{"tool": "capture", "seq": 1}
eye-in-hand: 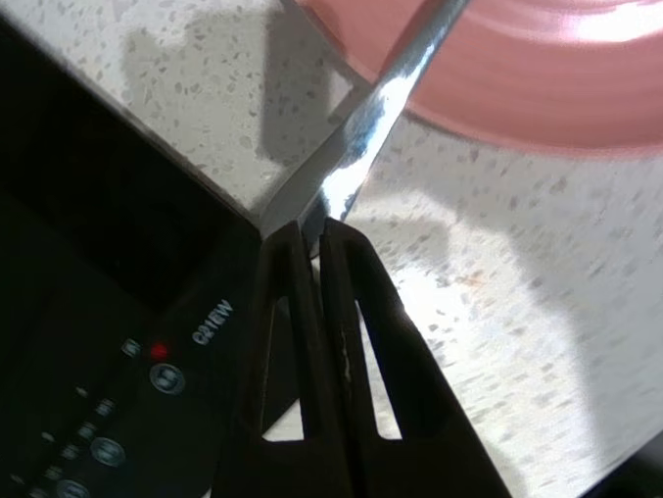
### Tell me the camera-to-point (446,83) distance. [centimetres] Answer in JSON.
{"result_cm": 19}

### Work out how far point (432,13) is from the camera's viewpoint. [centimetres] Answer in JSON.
{"result_cm": 19}

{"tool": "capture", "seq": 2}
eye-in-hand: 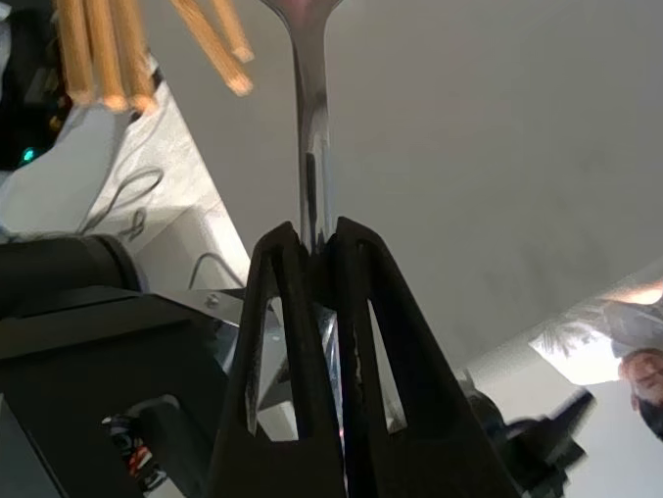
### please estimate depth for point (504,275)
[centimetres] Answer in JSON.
{"result_cm": 17}

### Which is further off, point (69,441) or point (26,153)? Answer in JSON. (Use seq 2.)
{"result": "point (26,153)"}

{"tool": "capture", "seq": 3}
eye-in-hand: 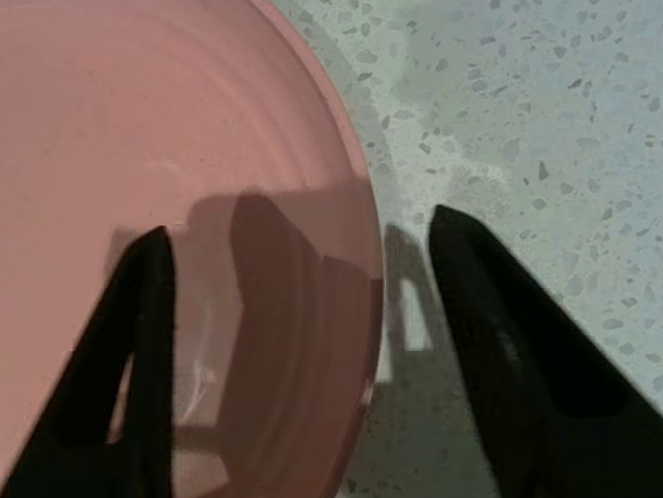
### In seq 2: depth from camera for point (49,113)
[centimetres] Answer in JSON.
{"result_cm": 85}

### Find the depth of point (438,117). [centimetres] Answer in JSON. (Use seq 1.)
{"result_cm": 19}

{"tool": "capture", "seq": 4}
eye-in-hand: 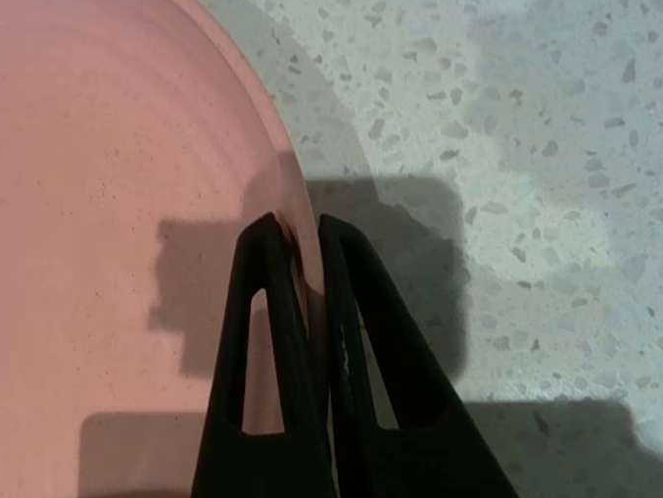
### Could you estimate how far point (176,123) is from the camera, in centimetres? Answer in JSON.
{"result_cm": 16}

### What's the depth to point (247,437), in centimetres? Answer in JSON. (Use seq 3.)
{"result_cm": 16}

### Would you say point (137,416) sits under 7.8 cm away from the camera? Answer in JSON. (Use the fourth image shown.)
{"result": false}

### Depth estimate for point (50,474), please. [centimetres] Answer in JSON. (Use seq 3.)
{"result_cm": 8}

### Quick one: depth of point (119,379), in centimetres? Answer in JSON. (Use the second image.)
{"result_cm": 42}

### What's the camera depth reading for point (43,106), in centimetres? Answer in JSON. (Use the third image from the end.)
{"result_cm": 85}

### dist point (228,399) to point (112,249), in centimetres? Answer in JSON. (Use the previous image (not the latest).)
{"result_cm": 5}

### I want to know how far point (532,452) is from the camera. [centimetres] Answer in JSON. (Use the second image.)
{"result_cm": 57}

